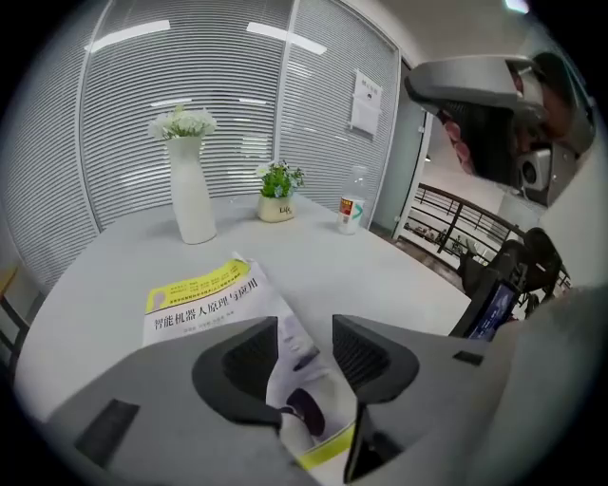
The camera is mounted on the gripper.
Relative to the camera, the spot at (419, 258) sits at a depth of 1.769m.
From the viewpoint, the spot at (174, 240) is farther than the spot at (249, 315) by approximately 0.146m.
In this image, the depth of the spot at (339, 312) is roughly 0.185m.
